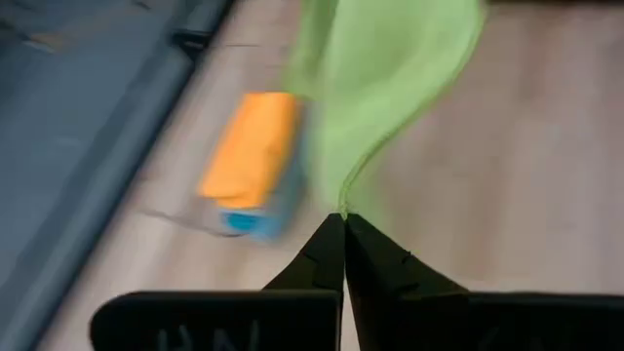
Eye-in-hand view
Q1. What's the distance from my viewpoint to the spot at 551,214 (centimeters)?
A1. roughly 35.4 cm

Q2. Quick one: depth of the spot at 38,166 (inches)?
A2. roughly 77.3 in

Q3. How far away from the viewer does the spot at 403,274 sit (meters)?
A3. roughly 0.065 m

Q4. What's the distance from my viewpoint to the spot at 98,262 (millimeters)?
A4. roughly 478 mm

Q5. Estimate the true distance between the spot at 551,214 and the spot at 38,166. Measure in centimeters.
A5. roughly 257.6 cm

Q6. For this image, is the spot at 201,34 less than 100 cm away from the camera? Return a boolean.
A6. true

